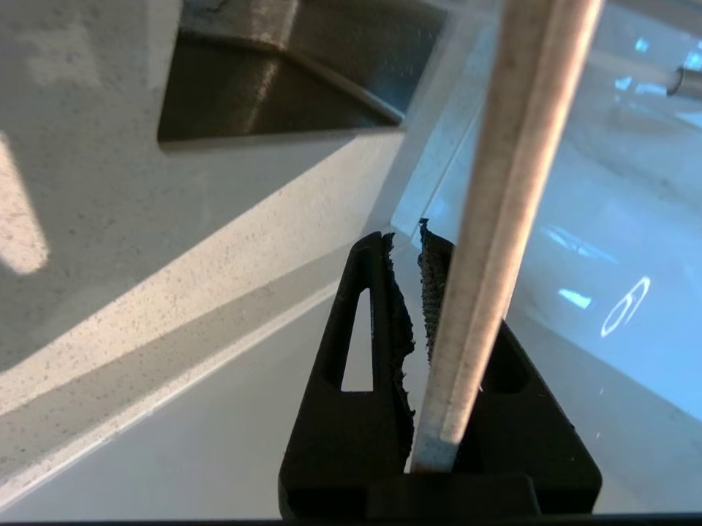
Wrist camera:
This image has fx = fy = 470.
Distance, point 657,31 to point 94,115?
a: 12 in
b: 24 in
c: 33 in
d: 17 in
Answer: b
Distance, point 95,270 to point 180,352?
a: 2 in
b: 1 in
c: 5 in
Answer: c
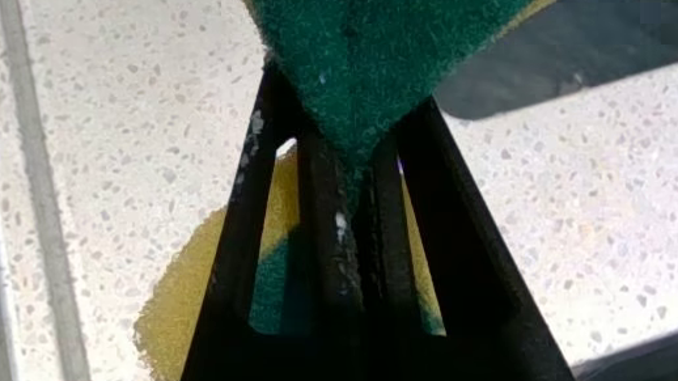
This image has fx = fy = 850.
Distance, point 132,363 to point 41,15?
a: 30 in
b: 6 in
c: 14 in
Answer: b
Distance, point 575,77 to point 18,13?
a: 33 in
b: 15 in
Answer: b
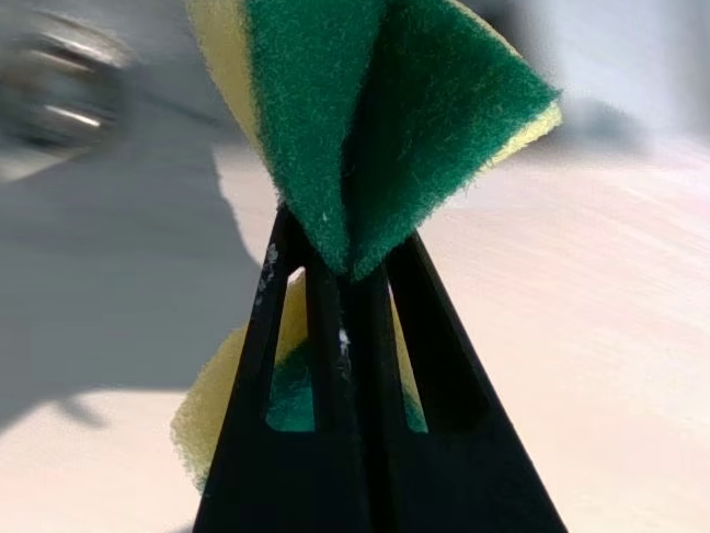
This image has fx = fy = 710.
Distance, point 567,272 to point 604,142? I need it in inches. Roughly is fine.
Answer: 4 in
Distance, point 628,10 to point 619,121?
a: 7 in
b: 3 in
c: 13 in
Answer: b
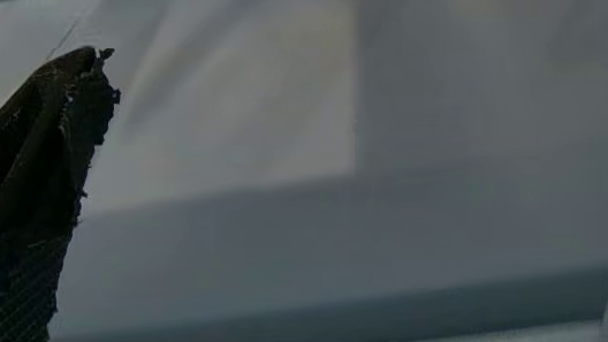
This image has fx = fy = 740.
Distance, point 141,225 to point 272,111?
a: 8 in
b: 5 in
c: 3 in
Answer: c
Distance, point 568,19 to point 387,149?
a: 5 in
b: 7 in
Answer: a
